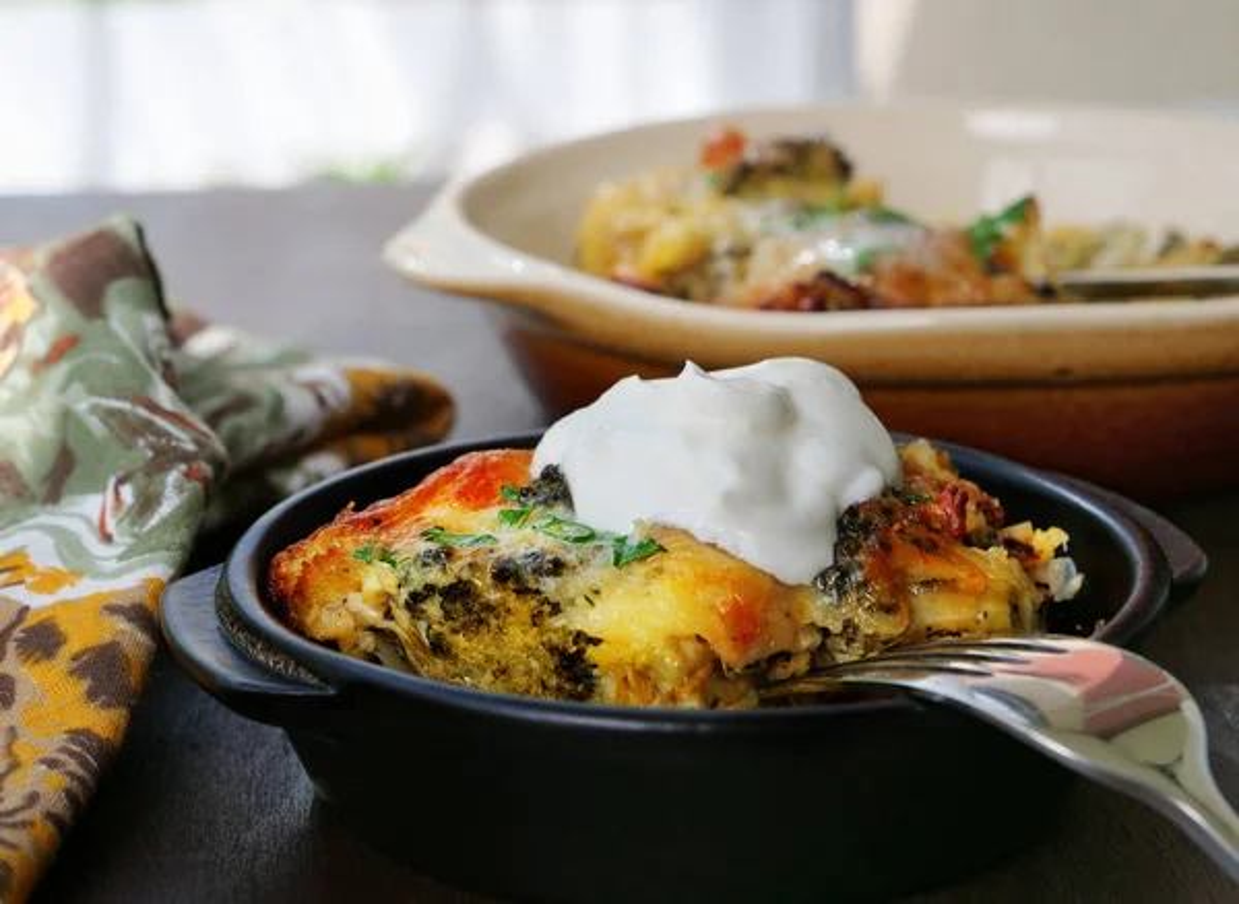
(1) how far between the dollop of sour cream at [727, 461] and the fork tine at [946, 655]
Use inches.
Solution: about 1.9in
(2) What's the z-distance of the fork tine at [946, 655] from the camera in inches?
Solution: about 15.1in
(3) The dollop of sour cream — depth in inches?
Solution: about 16.0in
